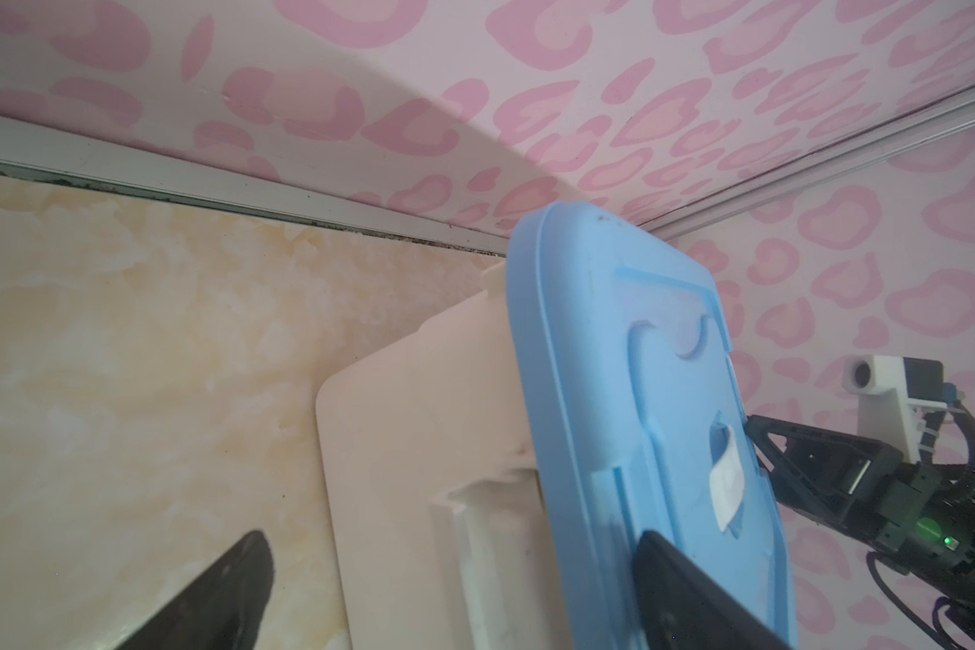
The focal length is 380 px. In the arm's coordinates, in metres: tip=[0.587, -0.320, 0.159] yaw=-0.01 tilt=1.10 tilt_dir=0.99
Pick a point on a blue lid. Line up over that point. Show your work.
Blue lid: at (647, 488)
Where the gripper would land: (228, 529)
Offset right in the image ≈ 0.033 m
Offset up in the image ≈ 0.014 m
Image right, in the arm's axes = (cos(yaw), sin(yaw)) = (cos(-0.01), sin(-0.01)) = (1.000, -0.010)
Image up, in the arm's axes = (-sin(yaw), cos(yaw)) = (0.010, 1.000)
Move = offset right × image right + offset up × image up = 0.033 × (1.000, -0.010) + 0.014 × (0.010, 1.000) = (0.033, 0.014) m
Target = tip + move = (0.587, -0.320) + (0.033, 0.014) = (0.620, -0.306) m
Distance to move = √(0.033² + 0.014²) = 0.036 m
Lined up before moving (within 0.02 m)? 0.036 ≥ 0.02, so no
